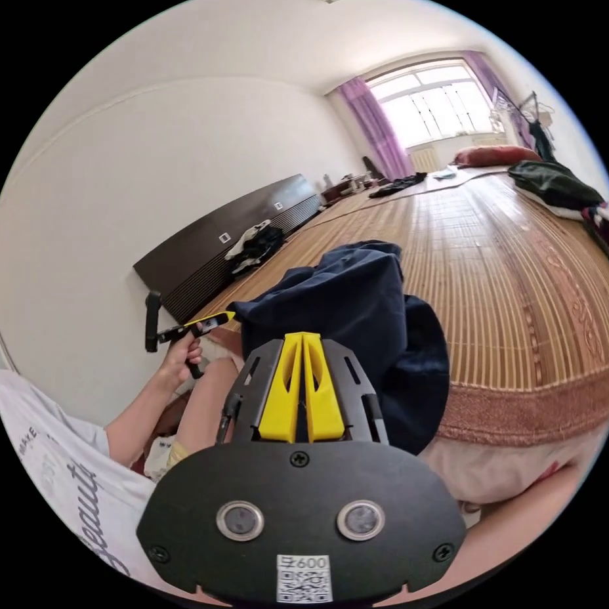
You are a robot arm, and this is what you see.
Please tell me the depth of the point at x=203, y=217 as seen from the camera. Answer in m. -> ~1.690 m
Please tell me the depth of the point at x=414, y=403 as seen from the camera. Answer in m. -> ~0.208 m
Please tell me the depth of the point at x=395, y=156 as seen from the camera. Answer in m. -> ~3.376 m
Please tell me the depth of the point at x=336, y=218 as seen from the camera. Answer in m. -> ~1.473 m
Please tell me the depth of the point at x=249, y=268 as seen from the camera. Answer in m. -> ~1.631 m
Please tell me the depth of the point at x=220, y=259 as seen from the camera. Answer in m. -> ~1.803 m
